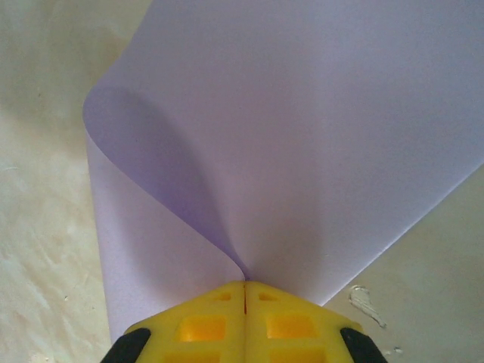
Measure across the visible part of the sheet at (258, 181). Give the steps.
True span ~ 11.8 cm
Edges: (91, 181), (462, 181)
Apparent span = 462 - 91 = 371 px
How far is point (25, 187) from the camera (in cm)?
13.2
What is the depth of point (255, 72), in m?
0.08
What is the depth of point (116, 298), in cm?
11.7
